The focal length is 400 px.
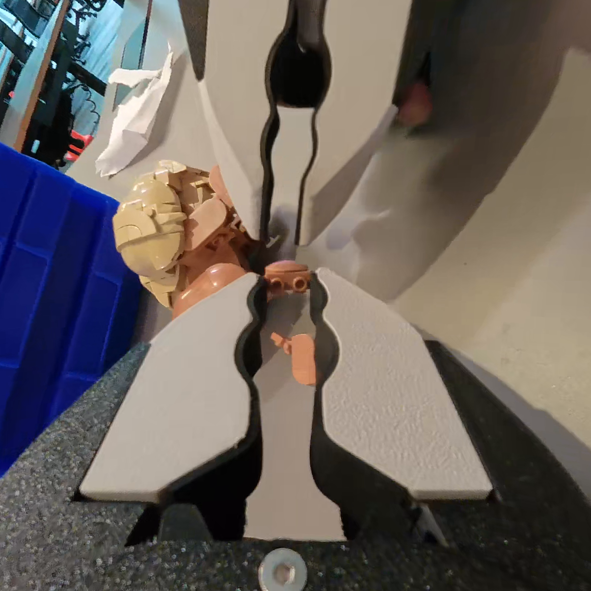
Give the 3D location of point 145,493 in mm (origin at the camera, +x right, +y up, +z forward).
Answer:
(-24, -32, 62)

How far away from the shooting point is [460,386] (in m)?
0.083

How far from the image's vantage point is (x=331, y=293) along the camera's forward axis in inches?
4.42

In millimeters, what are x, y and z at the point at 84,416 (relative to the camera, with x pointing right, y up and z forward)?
(-41, -23, 74)

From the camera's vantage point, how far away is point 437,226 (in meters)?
0.172

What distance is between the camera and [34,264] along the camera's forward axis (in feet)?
0.850

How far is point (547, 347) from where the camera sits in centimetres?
13.1

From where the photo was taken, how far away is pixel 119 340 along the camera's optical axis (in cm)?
31.0

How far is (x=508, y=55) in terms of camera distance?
0.177 metres

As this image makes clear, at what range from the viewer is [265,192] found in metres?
0.137

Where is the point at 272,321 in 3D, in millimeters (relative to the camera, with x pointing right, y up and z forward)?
(-13, -15, 219)

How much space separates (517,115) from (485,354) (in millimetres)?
100

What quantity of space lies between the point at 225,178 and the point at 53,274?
0.192 metres

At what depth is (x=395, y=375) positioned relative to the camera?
85 millimetres
